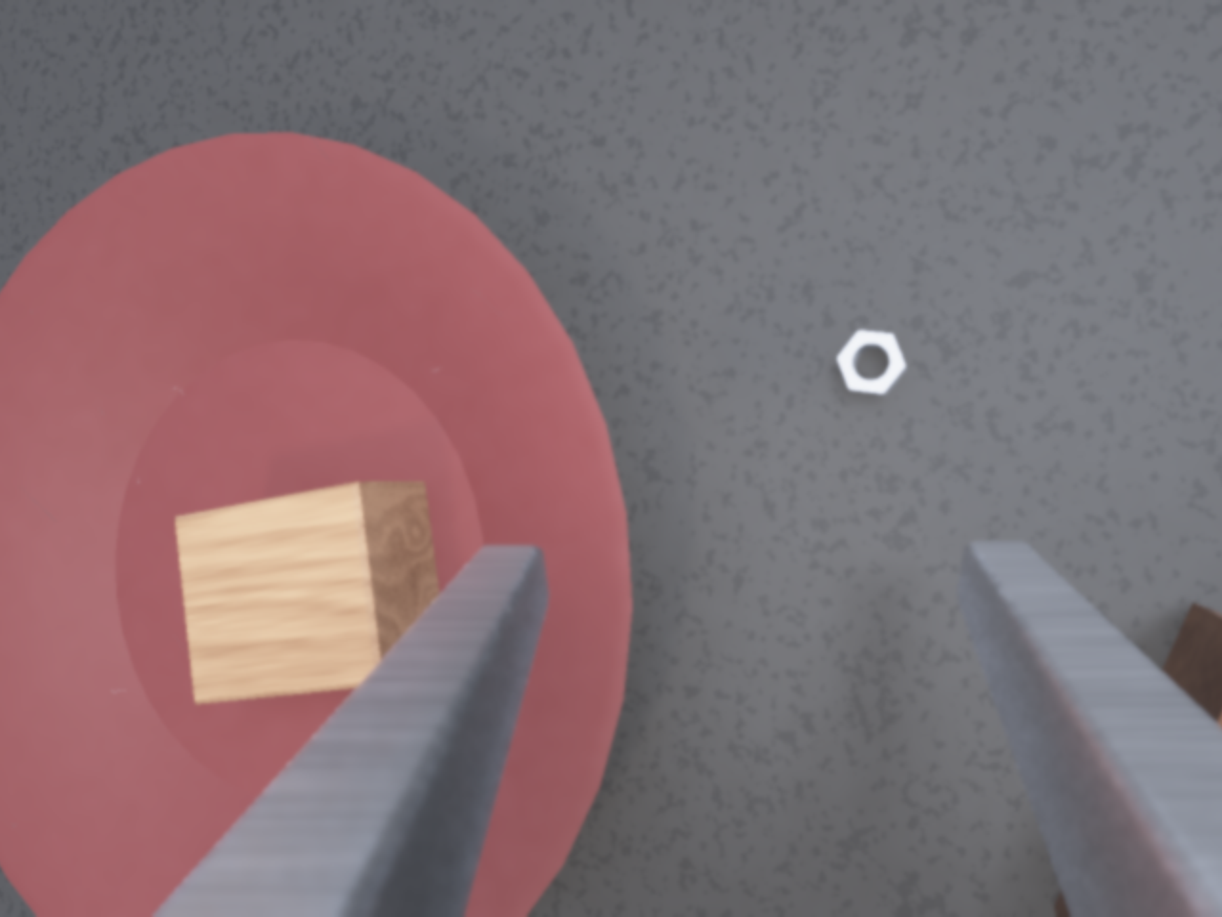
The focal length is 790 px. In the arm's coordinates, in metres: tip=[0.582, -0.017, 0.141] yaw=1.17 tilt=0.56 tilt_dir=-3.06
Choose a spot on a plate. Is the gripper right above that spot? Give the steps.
Plate: pixel (224, 394)
Going straight down, the gripper lands at: (816, 541)
Offset right in the image ≈ -0.128 m
Offset up in the image ≈ 0.031 m
Image right, in the arm's axes = (cos(yaw), sin(yaw)) = (cos(1.17), sin(1.17)) = (0.390, 0.921)
Image up, in the arm's axes = (-sin(yaw), cos(yaw)) = (-0.921, 0.390)
Move = offset right × image right + offset up × image up = -0.128 × (0.390, 0.921) + 0.031 × (-0.921, 0.390) = (-0.078, -0.106) m
Target = tip + move = (0.582, -0.017) + (-0.078, -0.106) = (0.504, -0.123) m
Length of the move = √((-0.078)² + (-0.106)²) = 0.132 m
Lined up (within 0.02 m)? 0.132 ≥ 0.02, so no
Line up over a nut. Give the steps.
Nut: pixel (863, 344)
Going straight down, the gripper lands at: (816, 541)
Offset right in the image ≈ 0.010 m
Offset up in the image ≈ 0.033 m
Image right, in the arm's axes = (cos(yaw), sin(yaw)) = (cos(1.17), sin(1.17)) = (0.390, 0.921)
Image up, in the arm's axes = (-sin(yaw), cos(yaw)) = (-0.921, 0.390)
Move = offset right × image right + offset up × image up = 0.010 × (0.390, 0.921) + 0.033 × (-0.921, 0.390) = (-0.026, 0.022) m
Target = tip + move = (0.582, -0.017) + (-0.026, 0.022) = (0.556, 0.005) m
Length of the move = √((-0.026)² + 0.022²) = 0.034 m
Lined up before the move (within 0.02 m)? 0.034 ≥ 0.02, so no
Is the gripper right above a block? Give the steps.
Block: pixel (304, 587)
Going straight down, the gripper lands at: (816, 541)
Offset right in the image ≈ -0.087 m
Offset up in the image ≈ -0.007 m
Image right, in the arm's axes = (cos(yaw), sin(yaw)) = (cos(1.17), sin(1.17)) = (0.390, 0.921)
Image up, in the arm's axes = (-sin(yaw), cos(yaw)) = (-0.921, 0.390)
Move = offset right × image right + offset up × image up = -0.087 × (0.390, 0.921) + (-0.007) × (-0.921, 0.390) = (-0.027, -0.083) m
Target = tip + move = (0.582, -0.017) + (-0.027, -0.083) = (0.555, -0.100) m
Length of the move = √((-0.027)² + (-0.083)²) = 0.087 m
Lined up (within 0.02 m)? 0.087 ≥ 0.02, so no
